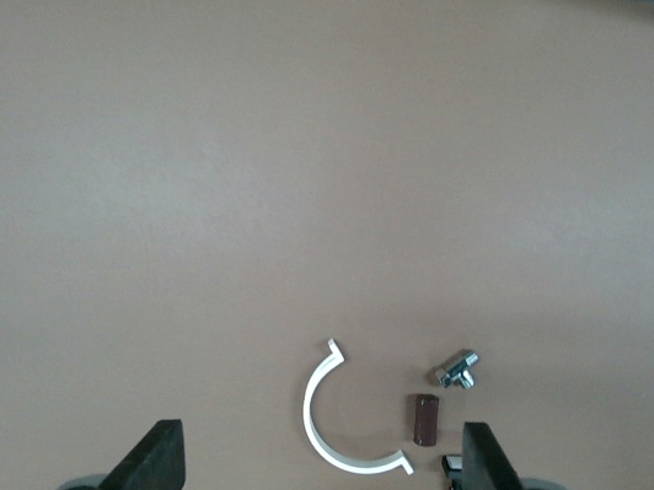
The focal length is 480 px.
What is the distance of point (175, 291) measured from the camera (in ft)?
2.00

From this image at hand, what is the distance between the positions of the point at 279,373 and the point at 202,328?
0.11 meters

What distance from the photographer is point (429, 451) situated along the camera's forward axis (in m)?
0.61

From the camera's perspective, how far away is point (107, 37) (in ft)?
2.00

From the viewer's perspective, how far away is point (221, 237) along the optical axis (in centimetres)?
61.0

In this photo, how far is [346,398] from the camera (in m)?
0.61

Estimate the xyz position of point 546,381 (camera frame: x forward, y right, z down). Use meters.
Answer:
(0.611, 0.293, 0.182)

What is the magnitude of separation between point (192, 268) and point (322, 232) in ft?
0.56

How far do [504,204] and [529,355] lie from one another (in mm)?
203

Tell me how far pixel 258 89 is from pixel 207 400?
401 mm

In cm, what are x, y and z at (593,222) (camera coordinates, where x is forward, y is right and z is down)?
(61.2, 35.2, -2.9)

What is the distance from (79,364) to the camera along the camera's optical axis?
1.997 ft

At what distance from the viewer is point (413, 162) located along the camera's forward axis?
611mm

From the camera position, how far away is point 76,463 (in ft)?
1.99

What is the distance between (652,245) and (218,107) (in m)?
0.60

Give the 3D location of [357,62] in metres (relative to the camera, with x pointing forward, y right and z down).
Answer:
(0.612, 0.039, -0.231)

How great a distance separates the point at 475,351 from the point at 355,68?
15.62 inches

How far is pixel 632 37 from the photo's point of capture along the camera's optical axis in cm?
61.3
